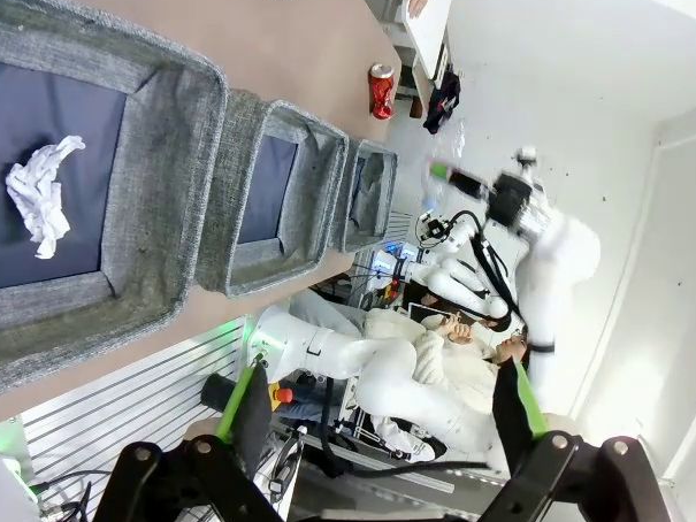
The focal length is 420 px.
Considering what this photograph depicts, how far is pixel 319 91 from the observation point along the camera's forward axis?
0.661 metres

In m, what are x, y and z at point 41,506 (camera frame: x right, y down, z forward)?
(-0.422, 0.334, 0.384)

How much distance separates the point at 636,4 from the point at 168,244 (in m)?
2.404

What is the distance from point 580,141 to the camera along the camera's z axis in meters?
3.259

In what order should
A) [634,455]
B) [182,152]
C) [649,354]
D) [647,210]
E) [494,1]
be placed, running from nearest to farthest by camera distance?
[634,455]
[182,152]
[494,1]
[649,354]
[647,210]

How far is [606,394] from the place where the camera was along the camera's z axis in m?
2.813

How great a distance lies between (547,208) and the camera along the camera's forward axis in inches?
26.69

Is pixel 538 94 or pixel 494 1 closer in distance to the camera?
pixel 494 1

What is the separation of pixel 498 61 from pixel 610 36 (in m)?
1.201

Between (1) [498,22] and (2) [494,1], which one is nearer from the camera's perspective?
(2) [494,1]

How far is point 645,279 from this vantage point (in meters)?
2.742

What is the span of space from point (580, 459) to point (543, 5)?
8.791ft

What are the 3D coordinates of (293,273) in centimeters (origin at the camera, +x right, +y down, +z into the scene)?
(-7.8, 1.7, 60.2)

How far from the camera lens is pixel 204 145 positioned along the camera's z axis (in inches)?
12.74

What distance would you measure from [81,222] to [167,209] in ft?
0.261

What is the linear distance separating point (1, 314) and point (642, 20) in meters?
2.683

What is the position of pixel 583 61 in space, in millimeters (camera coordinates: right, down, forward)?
(1715, -1469, 2464)

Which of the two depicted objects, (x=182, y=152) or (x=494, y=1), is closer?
(x=182, y=152)

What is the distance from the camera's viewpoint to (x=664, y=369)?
2.082 meters

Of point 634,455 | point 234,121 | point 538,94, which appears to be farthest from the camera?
point 538,94

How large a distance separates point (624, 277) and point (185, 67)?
382.7 cm

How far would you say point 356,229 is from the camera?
102.1 centimetres

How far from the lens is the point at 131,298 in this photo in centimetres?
35.2
